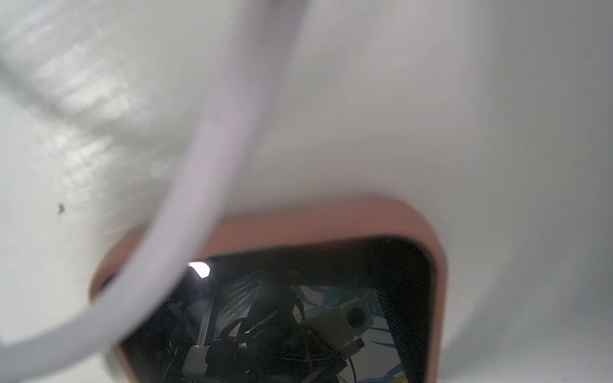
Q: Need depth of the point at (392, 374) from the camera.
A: about 9 cm
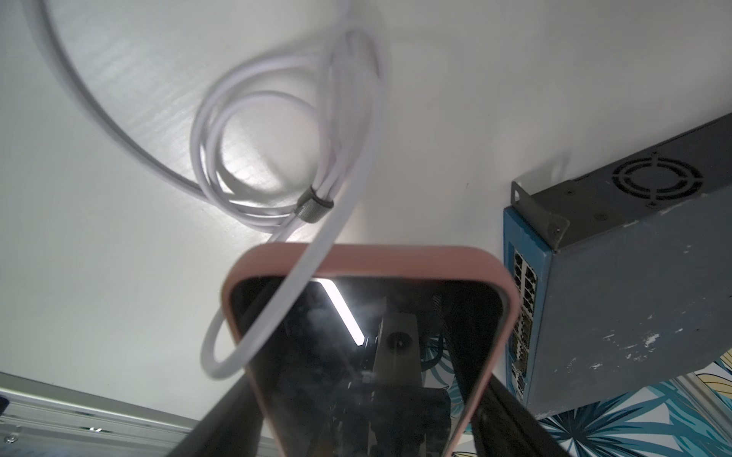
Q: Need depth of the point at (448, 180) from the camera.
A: about 16 cm
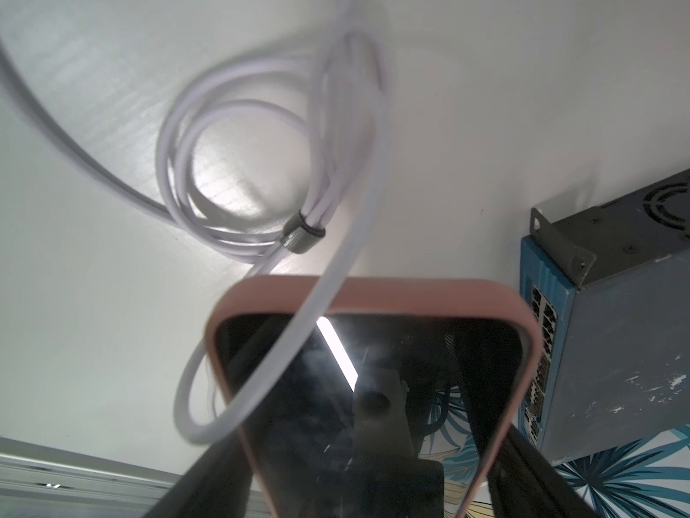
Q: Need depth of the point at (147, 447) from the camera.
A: about 27 cm
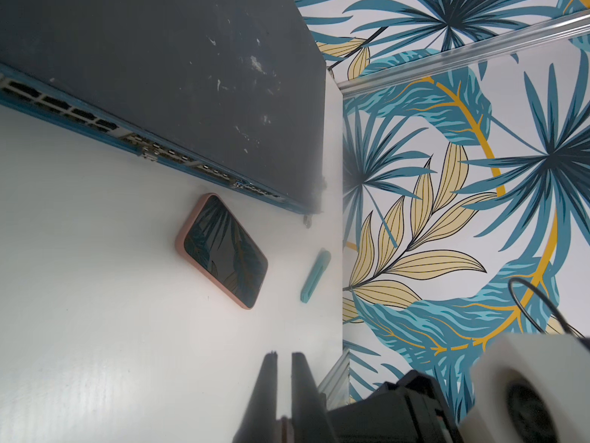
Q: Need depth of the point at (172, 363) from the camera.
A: about 24 cm
